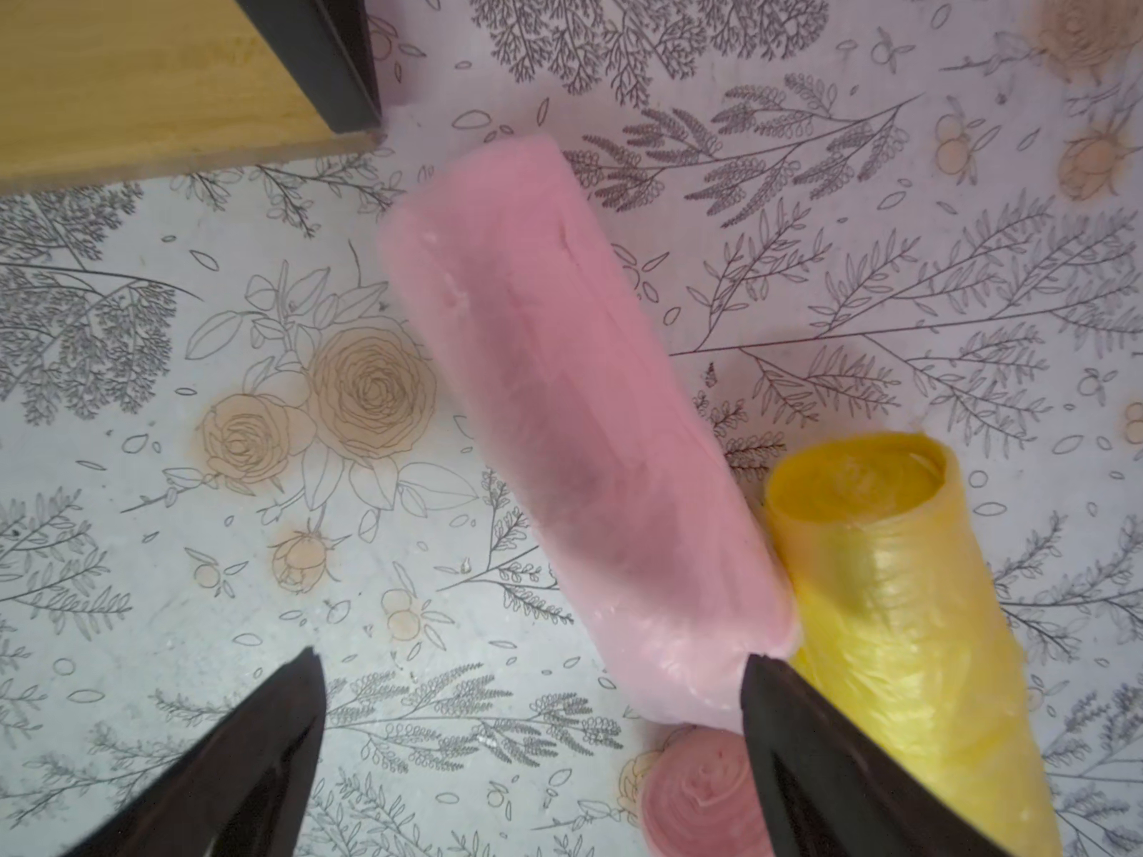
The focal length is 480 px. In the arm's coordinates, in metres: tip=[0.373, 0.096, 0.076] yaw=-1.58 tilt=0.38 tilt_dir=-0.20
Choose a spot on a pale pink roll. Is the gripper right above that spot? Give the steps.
Pale pink roll: pixel (696, 798)
Going straight down, the gripper lands at: (515, 562)
Gap right in the image ≈ 0.052 m
Gap up in the image ≈ -0.057 m
Image right, in the arm's axes = (cos(yaw), sin(yaw)) = (cos(-1.58), sin(-1.58)) = (-0.009, -1.000)
Image up, in the arm's axes = (-sin(yaw), cos(yaw)) = (1.000, -0.009)
Move = gap right × image right + gap up × image up = 0.052 × (-0.009, -1.000) + (-0.057) × (1.000, -0.009) = (-0.057, -0.051) m
Target = tip + move = (0.373, 0.096) + (-0.057, -0.051) = (0.316, 0.045) m
Length of the move = √((-0.057)² + (-0.051)²) = 0.076 m
Lined up (within 0.02 m)? 0.076 ≥ 0.02, so no
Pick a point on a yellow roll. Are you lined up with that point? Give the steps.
Yellow roll: pixel (911, 655)
Going straight down, the gripper lands at: (515, 562)
Gap right in the image ≈ 0.094 m
Gap up in the image ≈ -0.004 m
Image right, in the arm's axes = (cos(yaw), sin(yaw)) = (cos(-1.58), sin(-1.58)) = (-0.009, -1.000)
Image up, in the arm's axes = (-sin(yaw), cos(yaw)) = (1.000, -0.009)
Move = gap right × image right + gap up × image up = 0.094 × (-0.009, -1.000) + (-0.004) × (1.000, -0.009) = (-0.005, -0.094) m
Target = tip + move = (0.373, 0.096) + (-0.005, -0.094) = (0.368, 0.002) m
Length of the move = √((-0.005)² + (-0.094)²) = 0.094 m
Lined up (within 0.02 m)? 0.094 ≥ 0.02, so no
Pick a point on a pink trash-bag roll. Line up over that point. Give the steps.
Pink trash-bag roll: pixel (506, 272)
Going straight down, the gripper lands at: (515, 562)
Gap right in the image ≈ -0.006 m
Gap up in the image ≈ 0.080 m
Image right, in the arm's axes = (cos(yaw), sin(yaw)) = (cos(-1.58), sin(-1.58)) = (-0.009, -1.000)
Image up, in the arm's axes = (-sin(yaw), cos(yaw)) = (1.000, -0.009)
Move = gap right × image right + gap up × image up = -0.006 × (-0.009, -1.000) + 0.080 × (1.000, -0.009) = (0.080, 0.005) m
Target = tip + move = (0.373, 0.096) + (0.080, 0.005) = (0.453, 0.101) m
Length of the move = √(0.080² + 0.005²) = 0.080 m
Lined up to begin with (within 0.02 m)? 0.080 ≥ 0.02, so no
